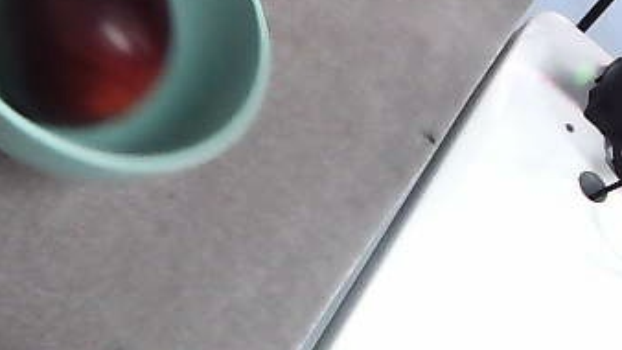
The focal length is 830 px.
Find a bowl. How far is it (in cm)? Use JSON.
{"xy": [216, 94], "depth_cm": 34.3}
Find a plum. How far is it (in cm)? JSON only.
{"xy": [89, 30], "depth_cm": 30.1}
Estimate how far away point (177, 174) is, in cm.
36.9
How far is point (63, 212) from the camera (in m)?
0.34
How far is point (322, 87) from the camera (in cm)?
42.3
